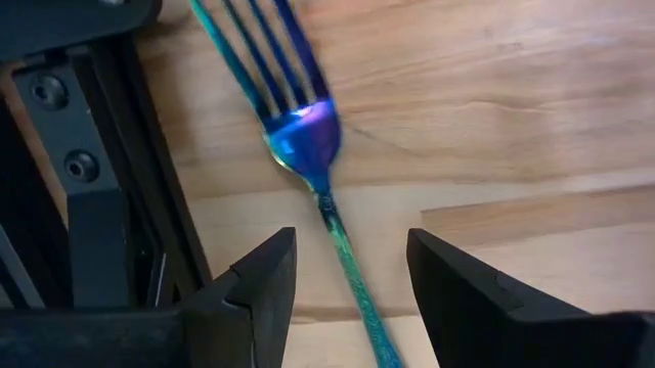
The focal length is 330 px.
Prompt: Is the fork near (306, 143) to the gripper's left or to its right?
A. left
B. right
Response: A. left

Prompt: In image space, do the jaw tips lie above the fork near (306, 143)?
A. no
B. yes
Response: A. no

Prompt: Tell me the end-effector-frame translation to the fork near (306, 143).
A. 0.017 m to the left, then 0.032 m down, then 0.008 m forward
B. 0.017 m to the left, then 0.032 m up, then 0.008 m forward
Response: B. 0.017 m to the left, then 0.032 m up, then 0.008 m forward

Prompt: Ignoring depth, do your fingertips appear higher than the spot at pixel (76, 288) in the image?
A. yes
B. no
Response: A. yes

